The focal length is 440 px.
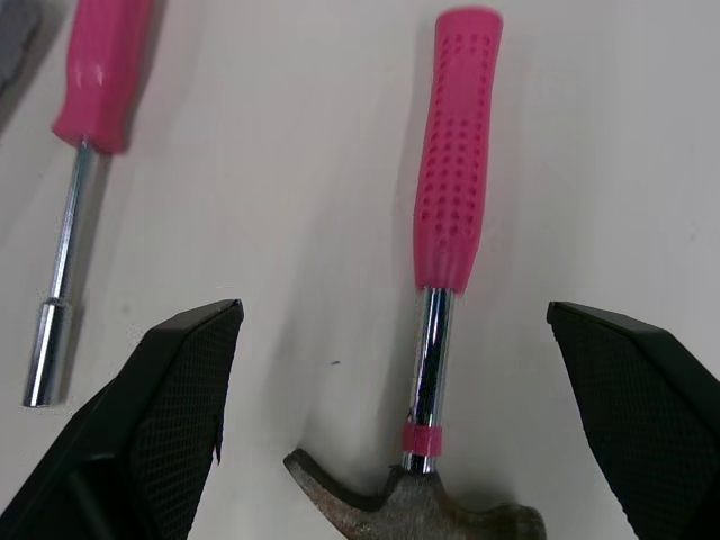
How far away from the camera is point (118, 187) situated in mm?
156

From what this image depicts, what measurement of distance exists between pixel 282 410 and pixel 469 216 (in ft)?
0.27

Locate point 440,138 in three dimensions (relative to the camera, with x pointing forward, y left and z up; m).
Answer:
(0.141, -0.025, 0.039)

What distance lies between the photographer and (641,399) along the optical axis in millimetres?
70

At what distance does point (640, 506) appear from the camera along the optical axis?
7.0 cm

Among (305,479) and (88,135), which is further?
(88,135)

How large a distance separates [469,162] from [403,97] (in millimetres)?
38

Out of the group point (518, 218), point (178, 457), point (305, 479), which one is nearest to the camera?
point (178, 457)

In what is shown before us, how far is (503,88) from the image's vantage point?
15.7 centimetres

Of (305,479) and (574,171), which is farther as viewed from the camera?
(574,171)

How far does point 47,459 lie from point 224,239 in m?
0.10

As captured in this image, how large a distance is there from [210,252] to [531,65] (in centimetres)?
13.0

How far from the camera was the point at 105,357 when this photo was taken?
14.2 centimetres

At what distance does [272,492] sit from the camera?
12.9 centimetres

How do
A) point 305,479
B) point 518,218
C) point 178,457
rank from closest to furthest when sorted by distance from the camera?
1. point 178,457
2. point 305,479
3. point 518,218

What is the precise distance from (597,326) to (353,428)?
78 mm

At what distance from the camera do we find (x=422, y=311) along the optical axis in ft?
0.45

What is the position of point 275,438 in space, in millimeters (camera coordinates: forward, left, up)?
(133, 26, -53)

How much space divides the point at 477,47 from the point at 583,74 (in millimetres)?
40

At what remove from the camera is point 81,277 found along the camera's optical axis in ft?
0.49

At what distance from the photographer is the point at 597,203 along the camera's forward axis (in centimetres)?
14.5

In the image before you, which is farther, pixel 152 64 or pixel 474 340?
pixel 152 64

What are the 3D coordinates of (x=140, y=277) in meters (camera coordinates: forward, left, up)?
(0.147, 0.073, -0.005)
